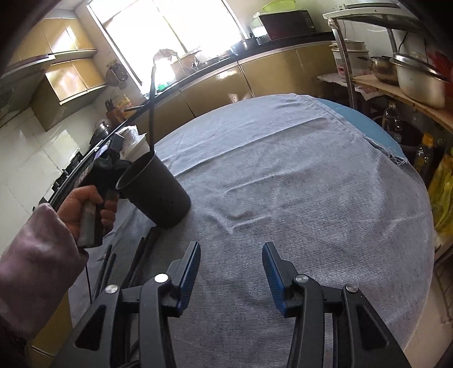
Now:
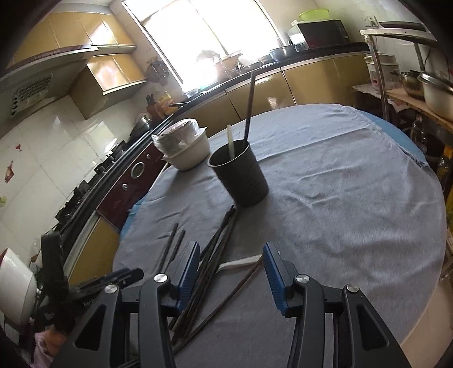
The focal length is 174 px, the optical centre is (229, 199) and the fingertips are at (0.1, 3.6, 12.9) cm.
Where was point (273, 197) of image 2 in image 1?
[193, 216]
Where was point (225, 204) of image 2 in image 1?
[149, 224]
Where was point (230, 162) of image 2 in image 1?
[130, 183]
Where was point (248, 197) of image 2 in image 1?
[163, 218]
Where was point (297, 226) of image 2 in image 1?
[213, 259]
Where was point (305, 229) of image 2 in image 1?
[221, 263]
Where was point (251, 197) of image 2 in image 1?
[166, 218]
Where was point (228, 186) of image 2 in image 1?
[140, 207]
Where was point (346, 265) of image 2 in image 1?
[269, 318]
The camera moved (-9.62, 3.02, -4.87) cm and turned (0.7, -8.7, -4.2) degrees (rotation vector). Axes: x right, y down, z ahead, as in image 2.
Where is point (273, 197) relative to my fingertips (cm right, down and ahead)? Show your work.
Same point in image 1: (193, 216)
Lens distortion: small
Corrected for the turn = (193, 216) rotated by (-0.7, 8.7, 4.2) degrees = (219, 216)
Parallax in x = 219 - 273 = -54 px
Pixels from centre = 219 - 229 = -10 px
Depth = (focal length * move right - pixels from centre * move ahead) / parallax = (174 * (-9.62) - (-10) * (-4.87)) / (-54) = (-1673.88 - 48.7) / (-54) = -1722.58 / (-54) = 31.9 cm
Right of the camera = (x - centre x) * depth / focal length = (273 - 229) * 31.9 / 174 = 8.1 cm
Down from the camera = (y - centre y) * depth / focal length = (197 - 199) * 31.9 / 174 = -0.4 cm
Offset = (right, down, depth) - fingertips = (8.1, -0.4, 31.9) - (0.1, 3.6, 12.9) = (8.0, -4.0, 19.0) cm
Would closing now pinch that exact spot? no
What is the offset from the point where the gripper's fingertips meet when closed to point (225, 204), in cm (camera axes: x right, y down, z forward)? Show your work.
Same point in image 1: (149, 224)
Lens distortion: too large to triangulate
Depth ≈ 36.3 cm
Right of the camera = (x - centre x) * depth / focal length = (225 - 229) * 36.3 / 174 = -0.8 cm
Down from the camera = (y - centre y) * depth / focal length = (204 - 199) * 36.3 / 174 = 1.0 cm
Offset = (right, down, depth) - fingertips = (-0.8, 1.0, 36.3) - (0.1, 3.6, 12.9) = (-0.9, -2.6, 23.4) cm
Would closing now pinch that exact spot? no
